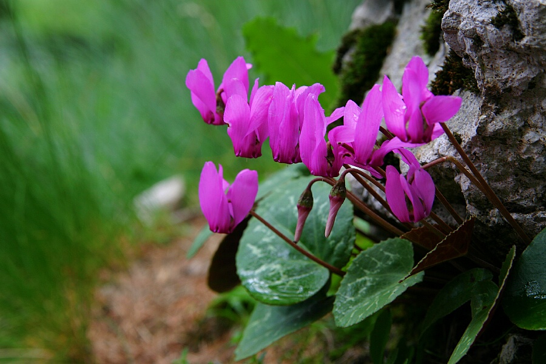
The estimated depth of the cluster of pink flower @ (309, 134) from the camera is 233 mm.
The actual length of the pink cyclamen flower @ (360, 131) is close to 25 mm.
